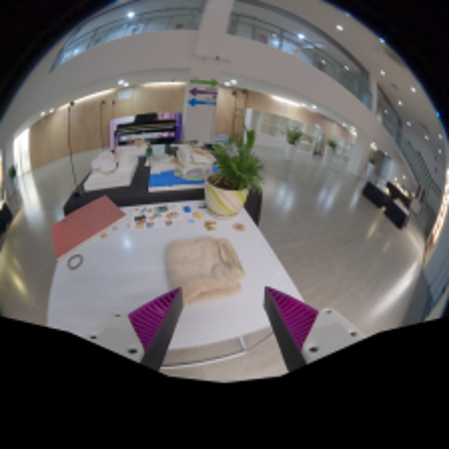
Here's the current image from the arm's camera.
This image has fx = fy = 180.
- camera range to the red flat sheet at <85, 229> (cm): 54.2
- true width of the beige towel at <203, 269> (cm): 20.5
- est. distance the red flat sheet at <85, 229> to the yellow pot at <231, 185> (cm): 64.0
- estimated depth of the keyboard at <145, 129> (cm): 302.5
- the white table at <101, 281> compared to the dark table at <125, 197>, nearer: white table
